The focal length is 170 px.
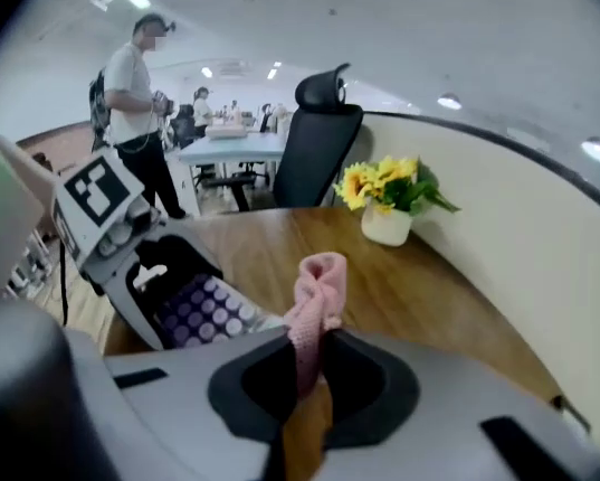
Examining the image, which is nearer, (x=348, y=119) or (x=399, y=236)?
(x=399, y=236)

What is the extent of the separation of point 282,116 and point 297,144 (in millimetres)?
1120

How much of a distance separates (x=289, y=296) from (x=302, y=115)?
82.3 centimetres

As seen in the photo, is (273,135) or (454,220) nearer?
(454,220)

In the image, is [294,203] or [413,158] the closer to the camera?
[413,158]

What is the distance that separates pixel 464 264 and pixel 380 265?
199 millimetres

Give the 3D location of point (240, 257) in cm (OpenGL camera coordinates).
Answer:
(-9.9, -2.9, -27.8)

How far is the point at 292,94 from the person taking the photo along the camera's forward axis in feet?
10.675

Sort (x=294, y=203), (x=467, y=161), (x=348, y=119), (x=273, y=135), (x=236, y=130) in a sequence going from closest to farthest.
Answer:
(x=467, y=161), (x=348, y=119), (x=294, y=203), (x=236, y=130), (x=273, y=135)

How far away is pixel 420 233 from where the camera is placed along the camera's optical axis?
35.7cm

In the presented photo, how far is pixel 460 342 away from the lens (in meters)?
0.153

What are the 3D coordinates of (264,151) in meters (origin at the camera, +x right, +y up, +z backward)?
(-0.233, 0.552, -0.982)

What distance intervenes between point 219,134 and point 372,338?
1.726 m

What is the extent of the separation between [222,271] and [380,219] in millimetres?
293

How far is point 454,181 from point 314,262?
0.360 meters

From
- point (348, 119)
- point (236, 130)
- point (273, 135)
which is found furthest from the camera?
point (273, 135)

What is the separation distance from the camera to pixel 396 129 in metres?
0.373

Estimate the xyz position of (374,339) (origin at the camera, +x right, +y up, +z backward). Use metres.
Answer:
(0.038, -0.053, -0.076)

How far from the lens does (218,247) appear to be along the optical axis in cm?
29.3

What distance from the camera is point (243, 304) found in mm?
179

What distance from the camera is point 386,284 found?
0.244 metres

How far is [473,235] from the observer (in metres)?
0.233

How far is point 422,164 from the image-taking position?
0.264 metres
